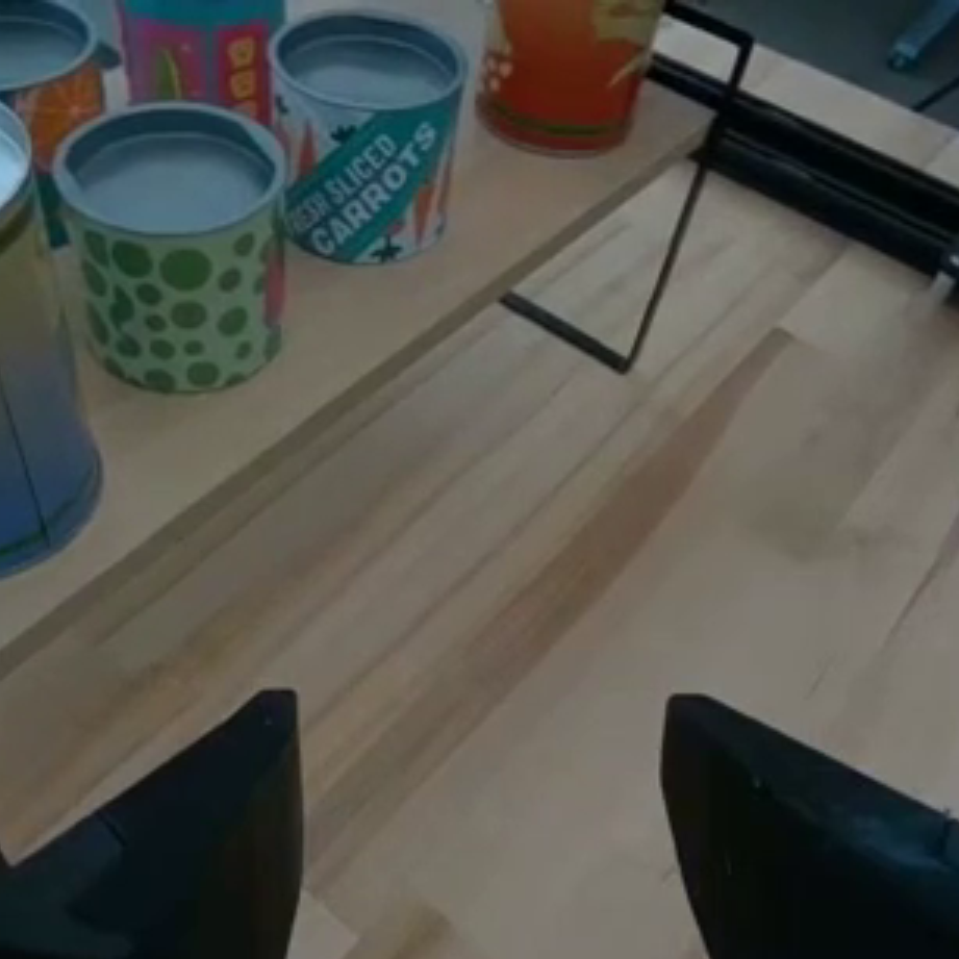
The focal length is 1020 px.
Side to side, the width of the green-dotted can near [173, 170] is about 5.4cm.
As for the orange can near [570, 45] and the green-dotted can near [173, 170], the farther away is the orange can.
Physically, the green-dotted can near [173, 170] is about 8.2cm in length.
